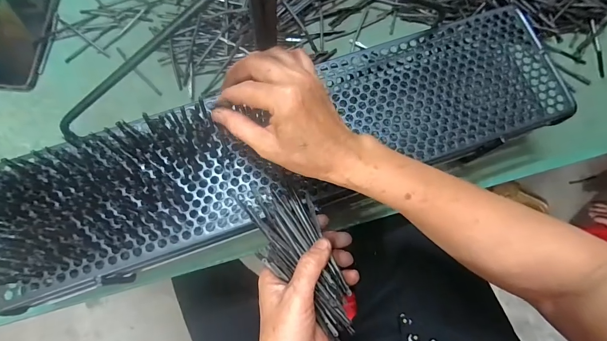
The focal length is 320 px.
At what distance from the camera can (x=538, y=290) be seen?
26.6 centimetres

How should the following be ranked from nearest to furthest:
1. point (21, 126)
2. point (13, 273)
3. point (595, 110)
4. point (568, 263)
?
1. point (568, 263)
2. point (13, 273)
3. point (21, 126)
4. point (595, 110)

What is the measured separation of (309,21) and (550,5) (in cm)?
33.1

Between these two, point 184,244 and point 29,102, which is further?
point 29,102

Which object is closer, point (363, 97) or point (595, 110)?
point (363, 97)

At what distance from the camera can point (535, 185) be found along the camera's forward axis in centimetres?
112.4

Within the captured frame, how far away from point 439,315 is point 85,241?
0.400 m

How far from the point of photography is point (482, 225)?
263 millimetres

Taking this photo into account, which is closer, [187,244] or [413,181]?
[413,181]

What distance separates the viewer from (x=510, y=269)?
264mm

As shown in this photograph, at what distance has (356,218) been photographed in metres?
0.404

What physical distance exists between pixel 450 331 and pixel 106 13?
624 mm

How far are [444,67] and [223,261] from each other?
0.336 meters

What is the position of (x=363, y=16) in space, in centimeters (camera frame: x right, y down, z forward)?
(8.5, -22.3, 47.2)

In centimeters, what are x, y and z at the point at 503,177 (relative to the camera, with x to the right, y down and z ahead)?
(26.0, 0.9, 43.4)

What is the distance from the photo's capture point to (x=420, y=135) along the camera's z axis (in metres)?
0.343

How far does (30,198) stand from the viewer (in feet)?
0.932

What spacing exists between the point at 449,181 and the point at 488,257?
68 millimetres

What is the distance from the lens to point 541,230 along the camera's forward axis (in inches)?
10.29

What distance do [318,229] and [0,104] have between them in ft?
1.478

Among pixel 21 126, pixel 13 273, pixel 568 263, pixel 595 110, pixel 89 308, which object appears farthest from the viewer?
pixel 89 308

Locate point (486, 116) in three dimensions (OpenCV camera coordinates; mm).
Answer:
(192, -57, 351)

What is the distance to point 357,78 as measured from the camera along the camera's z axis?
35.4 cm
